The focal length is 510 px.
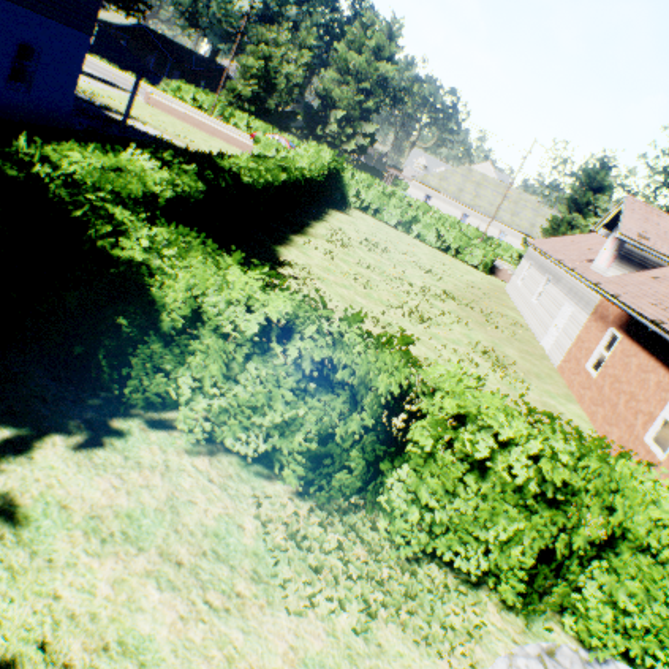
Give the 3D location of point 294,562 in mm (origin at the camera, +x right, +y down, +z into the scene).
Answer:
(-410, 2432, 5783)

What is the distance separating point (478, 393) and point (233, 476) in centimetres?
318

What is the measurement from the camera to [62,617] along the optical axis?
433 centimetres

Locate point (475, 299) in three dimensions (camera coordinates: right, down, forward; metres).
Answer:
(7.06, -1.85, 24.83)

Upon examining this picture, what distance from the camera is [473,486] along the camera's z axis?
6097mm

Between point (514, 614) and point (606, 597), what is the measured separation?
1109 mm

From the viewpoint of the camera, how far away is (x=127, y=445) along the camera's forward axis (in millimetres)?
6238

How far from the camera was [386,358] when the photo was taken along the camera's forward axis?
19.6ft

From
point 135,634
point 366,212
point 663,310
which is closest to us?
point 135,634

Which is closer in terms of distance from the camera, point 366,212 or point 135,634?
point 135,634

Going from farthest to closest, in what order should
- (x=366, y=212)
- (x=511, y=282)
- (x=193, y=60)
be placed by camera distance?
1. (x=193, y=60)
2. (x=366, y=212)
3. (x=511, y=282)

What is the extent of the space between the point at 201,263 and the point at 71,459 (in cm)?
253

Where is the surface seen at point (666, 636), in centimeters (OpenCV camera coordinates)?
(394, 353, 615)

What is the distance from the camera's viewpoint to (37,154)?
281 inches

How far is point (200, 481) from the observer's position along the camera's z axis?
6227mm

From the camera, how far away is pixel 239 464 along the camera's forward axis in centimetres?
678

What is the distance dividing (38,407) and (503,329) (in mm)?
18634

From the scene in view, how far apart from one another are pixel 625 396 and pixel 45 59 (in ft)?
68.9

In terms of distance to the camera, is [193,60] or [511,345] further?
[193,60]

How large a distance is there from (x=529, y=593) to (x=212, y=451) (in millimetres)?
4309

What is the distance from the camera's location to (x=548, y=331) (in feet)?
71.3

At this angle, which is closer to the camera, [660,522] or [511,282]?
[660,522]

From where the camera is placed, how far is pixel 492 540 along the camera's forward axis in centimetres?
600
